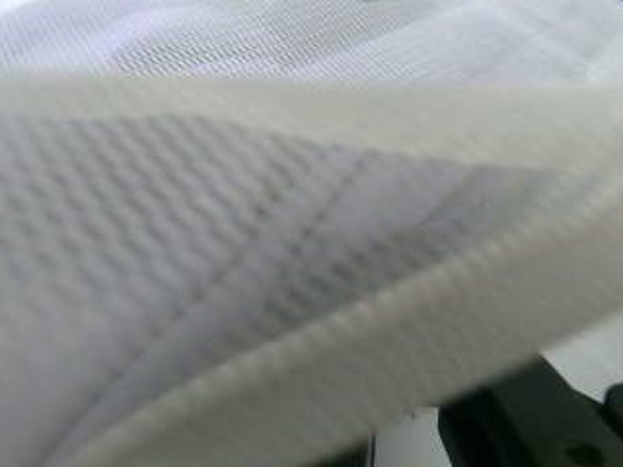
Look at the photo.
Please tell me the depth of the spot at pixel (x=450, y=417) as seen from the camera. Measure in centimetres.
Approx. 6.7 cm

What's the distance to the spot at pixel (x=524, y=378) from the camera position? Measure in centimetres.
Approx. 5.8 cm

Along the viewing direction, how far away is the spot at pixel (x=513, y=444)? Measure in centimetres.
Approx. 5.0 cm

How far back from the lens is the spot at pixel (x=557, y=407)? Measure in centimetres.
Approx. 5.1 cm

I want to know how far the spot at pixel (x=542, y=399) is from the camera. Measure in centimetres.
Approx. 5.3 cm

Judging from the image, how far is the spot at pixel (x=513, y=444) from the spot at pixel (x=524, y=378)? Measure in centimetres.
Approx. 1.1 cm

